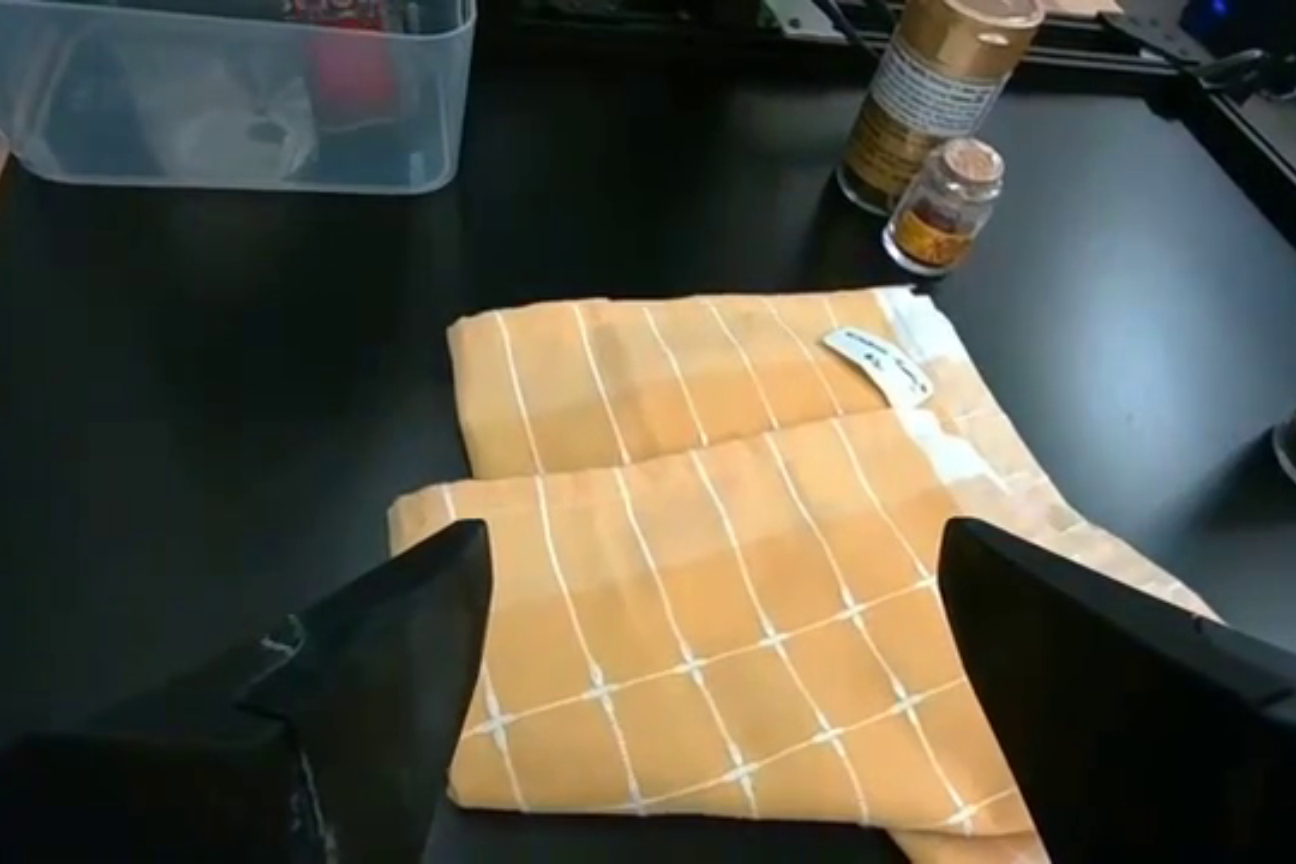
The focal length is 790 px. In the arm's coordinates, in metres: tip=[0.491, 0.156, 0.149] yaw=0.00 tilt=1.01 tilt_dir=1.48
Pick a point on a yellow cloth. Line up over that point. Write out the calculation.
Yellow cloth: pixel (714, 577)
Where the gripper would land: (621, 780)
Error right in the image ≈ 0.029 m
Error up in the image ≈ 0.066 m
Image right, in the arm's axes = (cos(yaw), sin(yaw)) = (cos(0.00), sin(0.00)) = (1.000, 0.000)
Image up, in the arm's axes = (-sin(yaw), cos(yaw)) = (0.000, 1.000)
Move = error right × image right + error up × image up = 0.029 × (1.000, 0.000) + 0.066 × (0.000, 1.000) = (0.029, 0.066) m
New position = tip + move = (0.491, 0.156) + (0.029, 0.066) = (0.520, 0.222) m
Length of the move = √(0.029² + 0.066²) = 0.072 m
Lined up already (within 0.02 m)? 0.072 ≥ 0.02, so no
